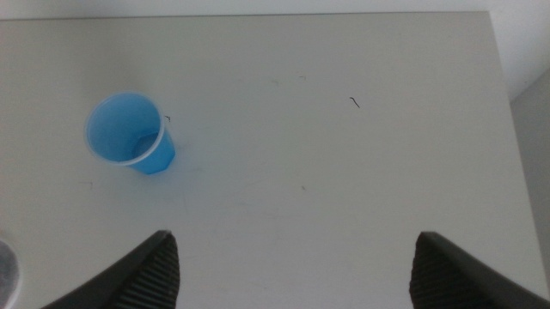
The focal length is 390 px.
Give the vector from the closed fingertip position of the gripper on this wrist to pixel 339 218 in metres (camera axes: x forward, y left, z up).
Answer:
(0.274, -0.064, -0.031)

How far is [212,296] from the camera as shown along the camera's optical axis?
37.4cm

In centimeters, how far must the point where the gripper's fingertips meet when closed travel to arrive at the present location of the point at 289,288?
27.1

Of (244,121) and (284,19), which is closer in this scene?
(244,121)

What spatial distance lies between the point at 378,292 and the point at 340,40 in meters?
0.283

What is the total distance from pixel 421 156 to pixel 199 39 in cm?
29.0

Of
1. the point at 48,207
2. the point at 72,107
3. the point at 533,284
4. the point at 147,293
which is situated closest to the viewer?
the point at 147,293

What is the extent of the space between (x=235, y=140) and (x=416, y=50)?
0.234m

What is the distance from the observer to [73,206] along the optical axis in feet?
1.348

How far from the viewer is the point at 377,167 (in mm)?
408

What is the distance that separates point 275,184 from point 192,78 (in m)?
0.161

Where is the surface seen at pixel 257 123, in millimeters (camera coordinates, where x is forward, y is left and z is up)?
(432, 13, 37)

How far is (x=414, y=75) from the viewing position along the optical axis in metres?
0.442

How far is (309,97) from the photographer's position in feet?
1.442

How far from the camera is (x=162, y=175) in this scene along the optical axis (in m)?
0.417

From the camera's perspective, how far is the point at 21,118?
44.8 centimetres

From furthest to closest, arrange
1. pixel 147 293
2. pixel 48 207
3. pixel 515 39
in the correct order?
1. pixel 515 39
2. pixel 48 207
3. pixel 147 293

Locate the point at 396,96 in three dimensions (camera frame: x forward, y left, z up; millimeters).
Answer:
(434, -142, 67)

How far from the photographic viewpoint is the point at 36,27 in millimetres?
488

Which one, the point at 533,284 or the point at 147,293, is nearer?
the point at 147,293

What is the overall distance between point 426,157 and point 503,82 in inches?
5.04

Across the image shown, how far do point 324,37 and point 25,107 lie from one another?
1.178ft

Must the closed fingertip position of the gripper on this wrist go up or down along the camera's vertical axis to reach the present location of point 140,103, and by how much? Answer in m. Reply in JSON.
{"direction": "up", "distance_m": 0.082}

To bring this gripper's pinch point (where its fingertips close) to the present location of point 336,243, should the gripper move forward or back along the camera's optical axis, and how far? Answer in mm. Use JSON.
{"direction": "forward", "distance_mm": 266}

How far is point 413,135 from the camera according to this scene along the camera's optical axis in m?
0.418

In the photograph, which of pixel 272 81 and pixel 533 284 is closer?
pixel 533 284

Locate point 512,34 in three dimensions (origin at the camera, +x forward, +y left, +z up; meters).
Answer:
(0.508, -0.317, 0.159)
